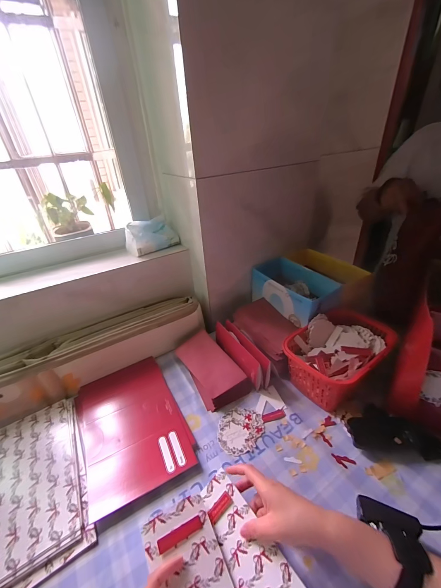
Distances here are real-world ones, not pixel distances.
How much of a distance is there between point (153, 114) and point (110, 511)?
82.3cm

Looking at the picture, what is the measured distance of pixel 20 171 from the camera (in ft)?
2.50

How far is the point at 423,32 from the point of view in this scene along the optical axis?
0.96m

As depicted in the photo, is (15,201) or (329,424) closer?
(329,424)

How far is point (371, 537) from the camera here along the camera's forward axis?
0.29 meters

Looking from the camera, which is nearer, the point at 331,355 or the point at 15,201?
the point at 331,355

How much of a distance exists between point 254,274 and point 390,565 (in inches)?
21.91

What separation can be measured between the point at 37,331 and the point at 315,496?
799 mm

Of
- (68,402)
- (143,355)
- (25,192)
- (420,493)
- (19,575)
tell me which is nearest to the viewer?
(19,575)

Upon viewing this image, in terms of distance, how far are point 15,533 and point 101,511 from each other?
0.380 feet

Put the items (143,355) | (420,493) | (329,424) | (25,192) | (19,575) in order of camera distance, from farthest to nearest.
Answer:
(25,192), (143,355), (329,424), (420,493), (19,575)

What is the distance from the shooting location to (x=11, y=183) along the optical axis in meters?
0.76

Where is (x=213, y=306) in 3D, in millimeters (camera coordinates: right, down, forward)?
(-19, 34, 698)

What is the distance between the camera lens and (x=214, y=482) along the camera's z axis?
1.252 feet

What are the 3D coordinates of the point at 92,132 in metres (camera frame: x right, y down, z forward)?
(-0.615, -0.775, 1.204)

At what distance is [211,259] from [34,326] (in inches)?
21.97

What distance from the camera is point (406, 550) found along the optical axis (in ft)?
0.94

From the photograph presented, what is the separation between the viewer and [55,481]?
0.42 meters

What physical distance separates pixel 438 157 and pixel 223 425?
825 millimetres

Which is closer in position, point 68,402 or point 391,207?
point 68,402

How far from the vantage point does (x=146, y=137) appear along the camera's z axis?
65.0 cm

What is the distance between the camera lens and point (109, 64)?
55.4 cm

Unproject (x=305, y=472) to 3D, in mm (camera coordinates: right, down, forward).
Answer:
(140, 297, 417)
